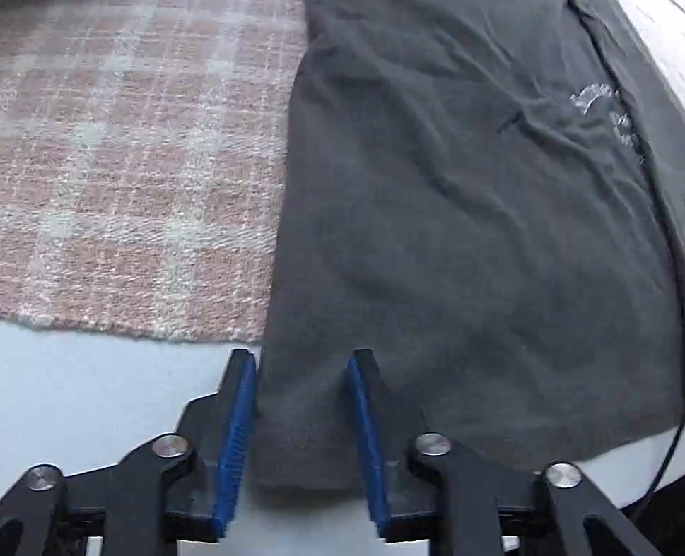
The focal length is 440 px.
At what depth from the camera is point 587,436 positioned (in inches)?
5.82

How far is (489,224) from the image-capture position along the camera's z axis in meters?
0.168

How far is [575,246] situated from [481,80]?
0.096 metres

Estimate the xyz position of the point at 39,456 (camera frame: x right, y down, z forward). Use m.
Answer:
(-0.091, 0.057, 0.102)

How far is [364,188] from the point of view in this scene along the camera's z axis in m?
0.158

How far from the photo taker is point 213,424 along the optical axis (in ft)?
0.279

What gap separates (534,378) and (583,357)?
0.099 ft

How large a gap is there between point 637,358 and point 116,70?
0.885 feet

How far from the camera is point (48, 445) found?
0.340 ft

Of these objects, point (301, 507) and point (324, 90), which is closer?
point (301, 507)

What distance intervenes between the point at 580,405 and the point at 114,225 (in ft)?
0.617

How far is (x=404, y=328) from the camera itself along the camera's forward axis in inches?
5.56

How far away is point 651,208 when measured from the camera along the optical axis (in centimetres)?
20.9

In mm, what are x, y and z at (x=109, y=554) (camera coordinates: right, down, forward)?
(-32, 41, 47)

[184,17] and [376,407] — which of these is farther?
[184,17]

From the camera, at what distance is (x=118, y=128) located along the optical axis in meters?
0.146

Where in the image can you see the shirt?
(453, 164)
